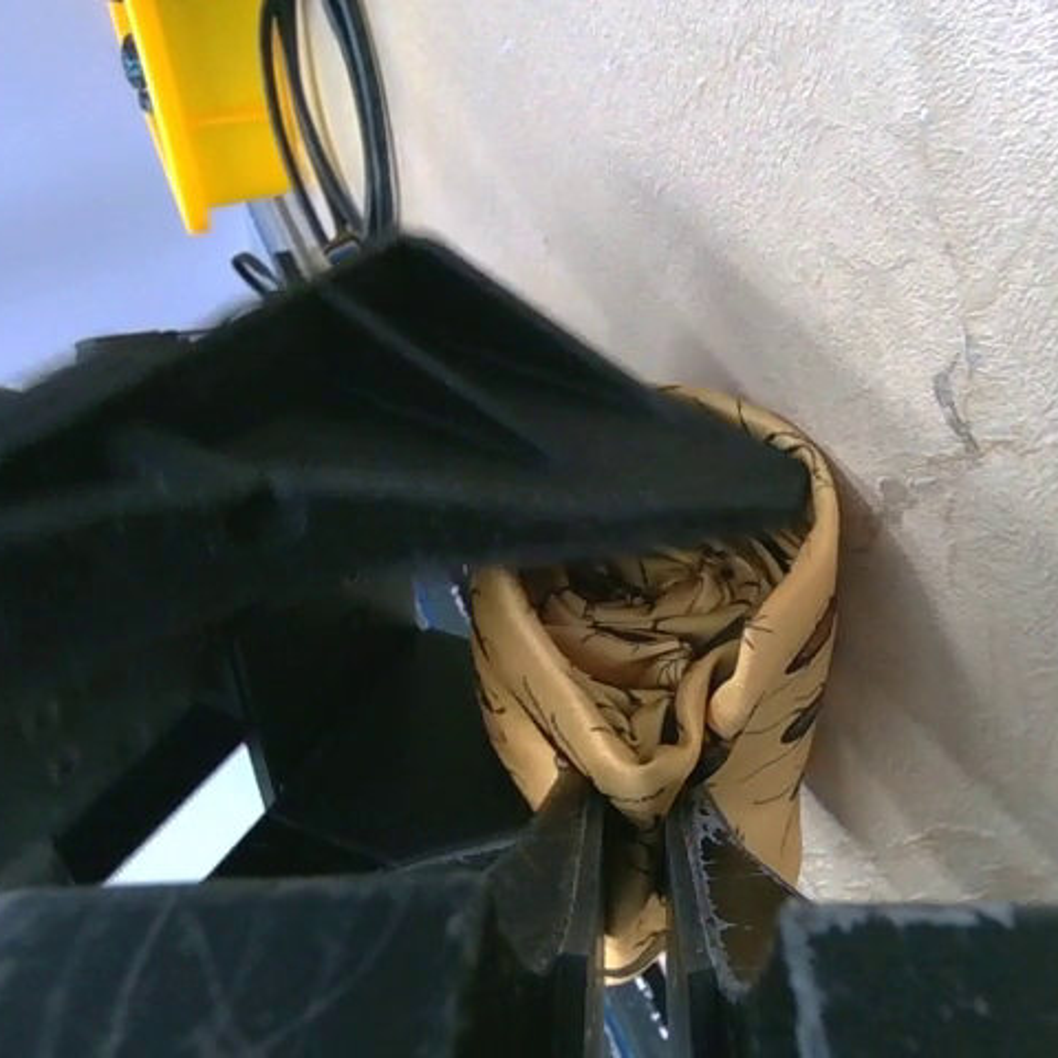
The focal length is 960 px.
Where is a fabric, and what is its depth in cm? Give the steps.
Pixel: (655, 655)
Edges: (502, 755), (835, 589)
Apparent size = sqrt((835 - 502)^2 + (755 - 589)^2) = 372 px
Real size ≈ 5.7 cm
Depth = focal length * real size / apparent size = 960 * 5.7 / 372 = 14.7 cm
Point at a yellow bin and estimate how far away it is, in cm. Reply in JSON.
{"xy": [195, 71], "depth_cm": 45.2}
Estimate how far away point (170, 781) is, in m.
0.17
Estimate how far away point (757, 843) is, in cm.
14.5
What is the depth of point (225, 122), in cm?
47.3
